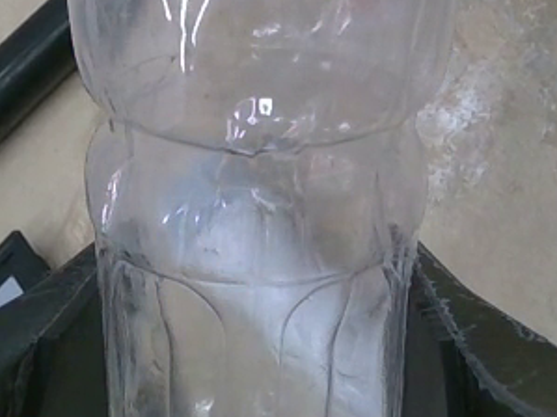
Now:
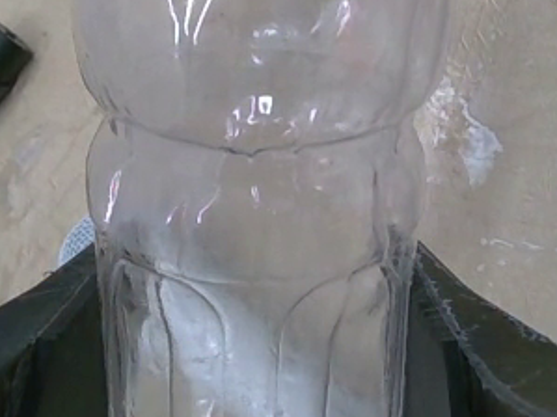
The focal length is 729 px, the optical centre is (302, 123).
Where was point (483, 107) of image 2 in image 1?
out of view
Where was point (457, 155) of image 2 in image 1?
out of view
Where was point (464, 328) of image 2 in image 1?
on the gripper
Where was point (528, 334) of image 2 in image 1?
on the gripper
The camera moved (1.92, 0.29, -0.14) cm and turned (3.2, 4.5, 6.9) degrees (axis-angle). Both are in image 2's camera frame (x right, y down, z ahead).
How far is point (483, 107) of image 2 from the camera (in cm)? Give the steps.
Same point in image 1: out of view, so can't triangulate
Depth ≈ 29.0 cm
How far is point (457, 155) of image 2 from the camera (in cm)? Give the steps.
Same point in image 1: out of view, so can't triangulate
Depth ≈ 28.9 cm
